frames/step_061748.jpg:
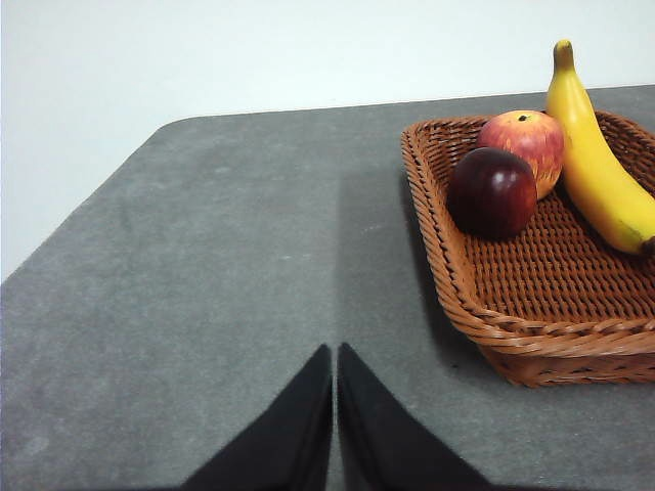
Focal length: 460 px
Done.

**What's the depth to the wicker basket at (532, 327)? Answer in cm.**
20.1 centimeters

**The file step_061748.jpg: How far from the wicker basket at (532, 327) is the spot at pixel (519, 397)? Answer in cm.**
6.3 centimeters

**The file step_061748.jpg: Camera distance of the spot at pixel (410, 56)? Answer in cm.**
67.2 centimeters

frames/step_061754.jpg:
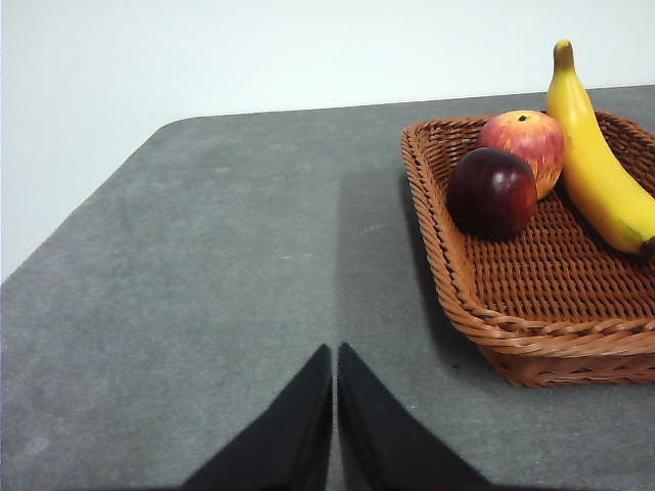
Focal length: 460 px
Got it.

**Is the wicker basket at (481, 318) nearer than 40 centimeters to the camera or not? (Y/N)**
Y

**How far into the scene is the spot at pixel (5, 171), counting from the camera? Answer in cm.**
75.7 centimeters

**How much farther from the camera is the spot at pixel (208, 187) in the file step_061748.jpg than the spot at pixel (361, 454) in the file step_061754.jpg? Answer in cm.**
41.2 centimeters

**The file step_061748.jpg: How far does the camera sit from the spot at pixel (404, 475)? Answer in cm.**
6.8 centimeters

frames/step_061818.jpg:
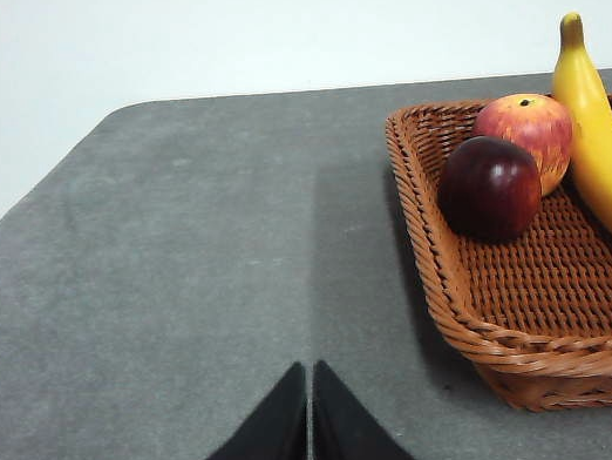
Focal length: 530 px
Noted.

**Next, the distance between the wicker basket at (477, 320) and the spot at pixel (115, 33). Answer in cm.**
63.2 centimeters

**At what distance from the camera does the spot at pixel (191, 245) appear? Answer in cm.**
39.5 centimeters

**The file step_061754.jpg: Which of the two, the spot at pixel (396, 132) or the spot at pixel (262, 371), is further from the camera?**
The spot at pixel (396, 132)

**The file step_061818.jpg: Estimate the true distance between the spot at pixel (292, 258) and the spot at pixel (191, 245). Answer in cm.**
8.0 centimeters

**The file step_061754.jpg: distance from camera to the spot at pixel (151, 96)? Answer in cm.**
70.0 centimeters

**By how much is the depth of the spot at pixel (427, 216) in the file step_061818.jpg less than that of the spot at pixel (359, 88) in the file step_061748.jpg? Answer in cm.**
40.8 centimeters

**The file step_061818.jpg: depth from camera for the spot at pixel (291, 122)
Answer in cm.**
62.2 centimeters

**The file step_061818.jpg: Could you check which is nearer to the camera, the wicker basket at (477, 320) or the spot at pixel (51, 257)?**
The wicker basket at (477, 320)

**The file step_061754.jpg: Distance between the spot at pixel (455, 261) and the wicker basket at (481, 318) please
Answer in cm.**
5.0 centimeters

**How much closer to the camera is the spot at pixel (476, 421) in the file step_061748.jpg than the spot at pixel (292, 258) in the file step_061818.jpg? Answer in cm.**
13.7 centimeters

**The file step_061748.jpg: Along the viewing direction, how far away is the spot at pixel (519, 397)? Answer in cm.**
24.5 centimeters

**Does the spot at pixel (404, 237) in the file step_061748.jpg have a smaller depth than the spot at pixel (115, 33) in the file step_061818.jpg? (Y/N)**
Y

